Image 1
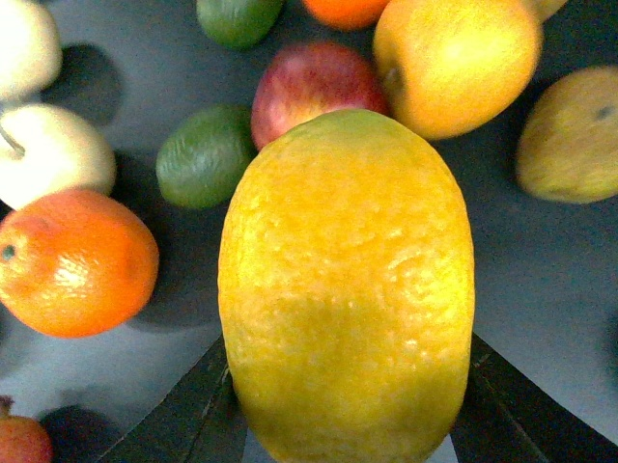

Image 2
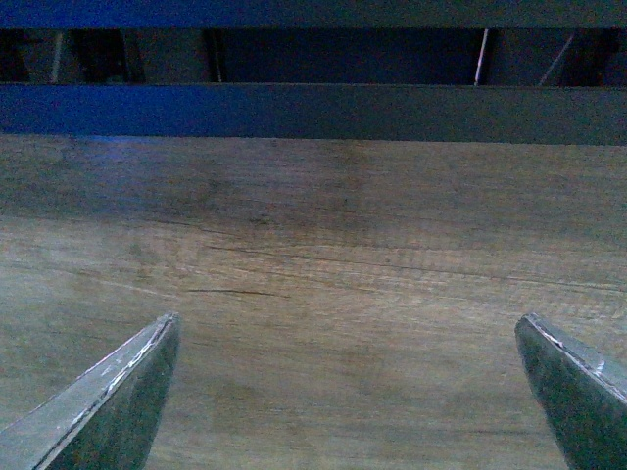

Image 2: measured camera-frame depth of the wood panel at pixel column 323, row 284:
11.3 inches.
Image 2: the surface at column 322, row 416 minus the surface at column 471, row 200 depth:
4.5 inches.
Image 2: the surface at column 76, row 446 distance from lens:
2.5 inches.
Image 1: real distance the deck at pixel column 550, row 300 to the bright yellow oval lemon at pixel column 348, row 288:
8.0 inches.
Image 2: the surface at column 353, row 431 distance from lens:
14.4 inches.
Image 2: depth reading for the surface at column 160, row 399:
3.5 inches.
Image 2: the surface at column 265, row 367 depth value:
13.2 inches.
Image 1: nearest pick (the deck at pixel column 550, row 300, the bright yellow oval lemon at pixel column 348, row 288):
The bright yellow oval lemon.
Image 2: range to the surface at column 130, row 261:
11.6 inches.
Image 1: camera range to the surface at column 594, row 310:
8.3 inches.
